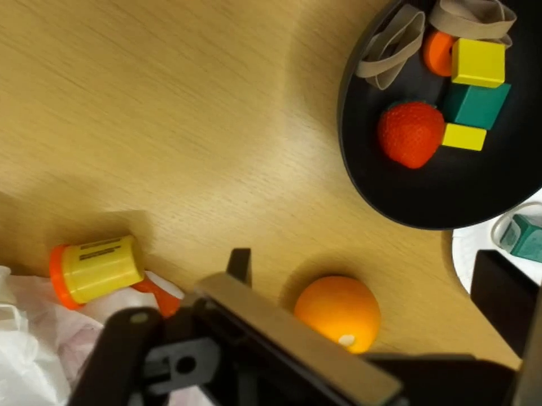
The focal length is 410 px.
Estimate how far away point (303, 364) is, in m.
0.082
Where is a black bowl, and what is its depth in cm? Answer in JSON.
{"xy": [448, 195], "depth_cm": 32.9}
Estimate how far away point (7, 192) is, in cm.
32.0
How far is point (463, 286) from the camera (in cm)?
41.2
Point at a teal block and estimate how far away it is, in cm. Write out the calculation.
Pixel: (473, 102)
Edges: (445, 96), (500, 107)
Apparent size = √((500 − 445)² + (107 − 96)²) = 56 px
Physical size ≈ 4.0 cm
Distance = focal length × physical size ÷ apparent size = 410 × 4.0 ÷ 56 = 29.3 cm
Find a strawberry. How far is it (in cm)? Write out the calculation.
Pixel: (410, 128)
Edges: (381, 116), (438, 146)
Apparent size = √((438 − 381)² + (146 − 116)²) = 64 px
Physical size ≈ 4.5 cm
Distance = focal length × physical size ÷ apparent size = 410 × 4.5 ÷ 64 = 28.8 cm
